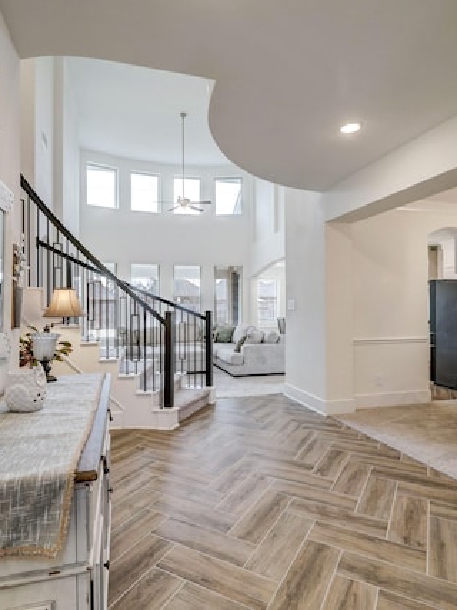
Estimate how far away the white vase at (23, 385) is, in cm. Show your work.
Endpoints: (25, 366), (25, 413)
Physical span ~ 19.2 cm
Span in the image = 413 - 366 = 47 px
Focal length ~ 360 px
Distance = focal length * physical span / span in the image = 360 * 19.2 / 47 = 147.1 cm
